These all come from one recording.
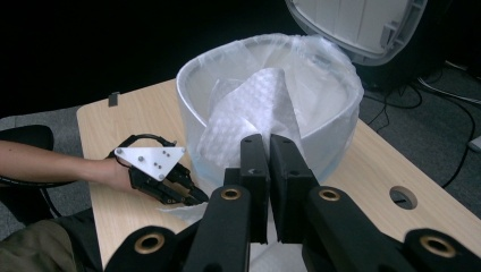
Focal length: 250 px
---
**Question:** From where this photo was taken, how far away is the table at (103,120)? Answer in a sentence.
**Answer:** The table at (103,120) appears at a camera distance of 57.2 cm.

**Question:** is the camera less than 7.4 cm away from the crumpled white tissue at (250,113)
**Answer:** no

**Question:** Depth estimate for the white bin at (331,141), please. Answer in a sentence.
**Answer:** Seen from the camera, the white bin at (331,141) lies at a depth of 26.2 cm.

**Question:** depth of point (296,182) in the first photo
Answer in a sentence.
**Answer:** Measured from the camera, point (296,182) in the first photo is 7.4 cm away.

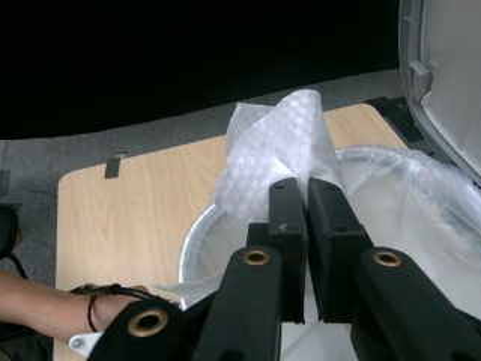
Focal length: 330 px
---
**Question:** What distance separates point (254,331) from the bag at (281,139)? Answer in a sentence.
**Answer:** The actual distance between point (254,331) and the bag at (281,139) is close to 9.5 cm.

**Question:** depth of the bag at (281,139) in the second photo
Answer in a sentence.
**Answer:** The bag at (281,139) in the second photo has a depth from the camera of 13.5 cm.

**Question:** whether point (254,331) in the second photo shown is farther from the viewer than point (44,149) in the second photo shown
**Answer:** no

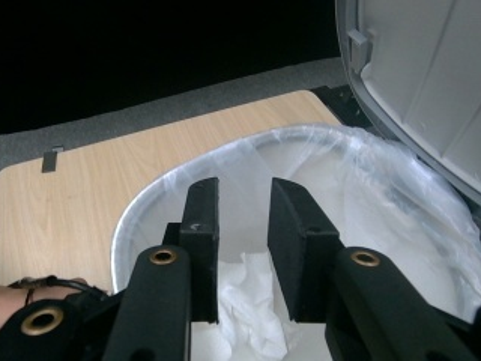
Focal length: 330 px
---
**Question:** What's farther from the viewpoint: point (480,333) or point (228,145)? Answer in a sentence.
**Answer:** Between point (480,333) and point (228,145), the greater distance from the camera belongs to point (228,145).

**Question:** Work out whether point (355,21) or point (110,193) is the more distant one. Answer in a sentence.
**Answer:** As for point (355,21) and point (110,193), the farther away is point (110,193).

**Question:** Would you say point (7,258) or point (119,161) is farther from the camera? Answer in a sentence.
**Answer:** Looking at point (7,258) and point (119,161), the one further back is point (119,161).

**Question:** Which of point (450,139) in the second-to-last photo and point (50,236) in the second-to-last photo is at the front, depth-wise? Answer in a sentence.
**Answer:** Checking point (450,139) in the second-to-last photo against point (50,236) in the second-to-last photo, the one with less depth is point (450,139) in the second-to-last photo.

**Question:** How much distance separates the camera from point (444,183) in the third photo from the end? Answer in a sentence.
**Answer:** Seen from the camera, point (444,183) in the third photo from the end lies at a depth of 127.6 cm.

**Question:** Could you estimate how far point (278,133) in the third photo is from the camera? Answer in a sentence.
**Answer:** The distance between the lens and point (278,133) in the third photo is 25.3 cm.

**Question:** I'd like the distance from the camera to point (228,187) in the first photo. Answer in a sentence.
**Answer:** The distance between the lens and point (228,187) in the first photo is 7.2 cm.

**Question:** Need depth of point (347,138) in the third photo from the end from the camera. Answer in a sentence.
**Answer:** Point (347,138) in the third photo from the end appears at a camera distance of 28.0 cm.

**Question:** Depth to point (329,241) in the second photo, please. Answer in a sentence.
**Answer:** From where the picture was taken, point (329,241) in the second photo is about 7.3 cm away.

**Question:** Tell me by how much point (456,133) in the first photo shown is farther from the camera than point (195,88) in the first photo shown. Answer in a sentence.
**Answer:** The camera's distance to point (456,133) in the first photo shown is greater than its distance to point (195,88) in the first photo shown by 118.2 cm.

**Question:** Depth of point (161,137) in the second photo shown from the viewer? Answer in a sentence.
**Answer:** The range from the camera to point (161,137) in the second photo shown is 139.5 cm.

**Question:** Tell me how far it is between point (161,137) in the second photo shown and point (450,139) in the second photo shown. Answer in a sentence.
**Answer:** Measured in 3D, the distance from point (161,137) in the second photo shown to point (450,139) in the second photo shown is 127.7 cm.

